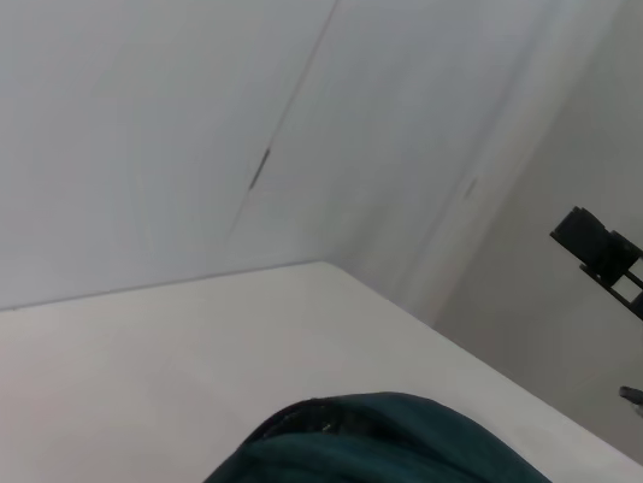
Q1. Is pixel [158, 387] less than 300 millimeters out from the lens? Reply YES or NO.
A1. NO

Q2. farther from camera: pixel [420, 274] than pixel [235, 183]? Reply YES or NO.
A2. YES

Q3. what is distance of pixel [281, 236] to the camera
Roughly is fine.
A3. 794 millimeters

Q4. what depth is pixel [147, 336] at
Roughly is fine.
A4. 582 millimeters

Q5. Which is farther from the spot the photo was taken from, pixel [131, 272] or pixel [612, 317]?
A5. pixel [612, 317]

Q6. Distance of pixel [131, 272] relative to pixel [158, 387]? Roughly is fine.
A6. 116 millimeters

Q7. How far does pixel [420, 274] sit from pixel [281, 236]? Roughly is fine.
A7. 597 millimeters

